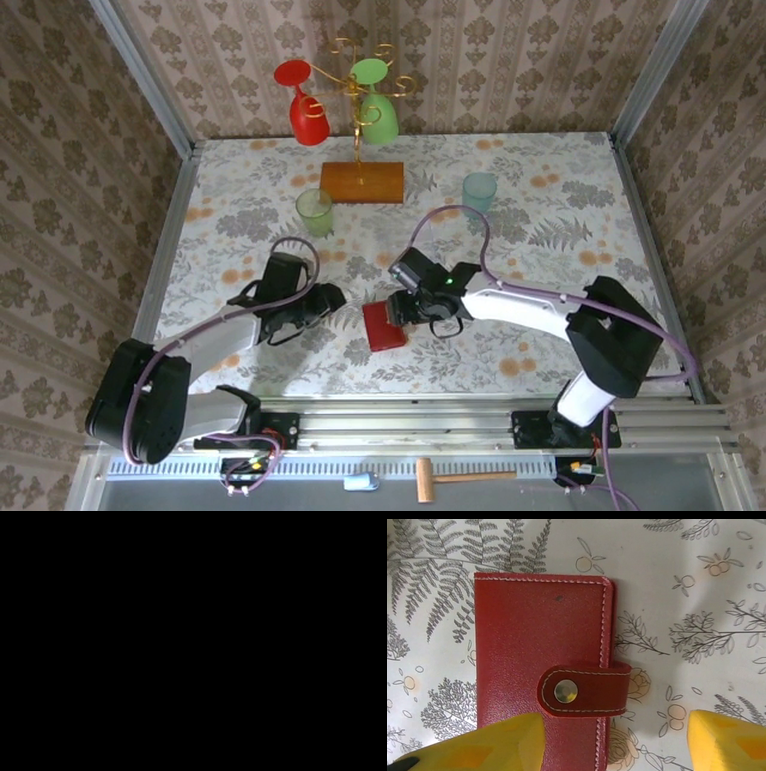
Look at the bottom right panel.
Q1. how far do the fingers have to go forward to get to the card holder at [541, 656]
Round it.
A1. 4 centimetres

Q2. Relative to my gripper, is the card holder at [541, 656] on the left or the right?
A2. left

